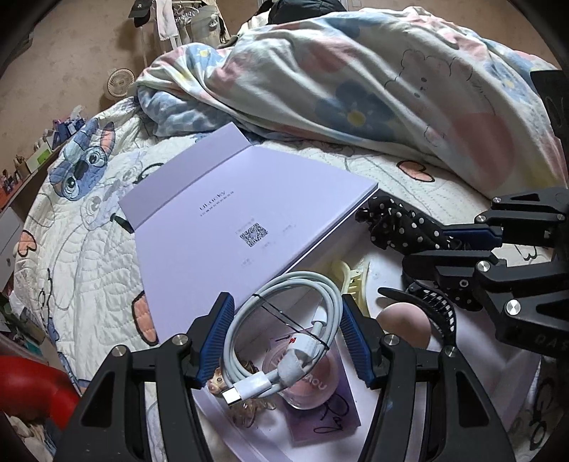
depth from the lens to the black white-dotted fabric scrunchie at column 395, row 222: 10.7 centimeters
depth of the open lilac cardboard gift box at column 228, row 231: 18.7 centimeters
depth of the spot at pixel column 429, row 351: 6.7 centimeters
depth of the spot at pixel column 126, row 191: 31.3 centimeters
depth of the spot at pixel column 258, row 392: 7.9 centimeters
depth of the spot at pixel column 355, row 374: 14.1 centimeters
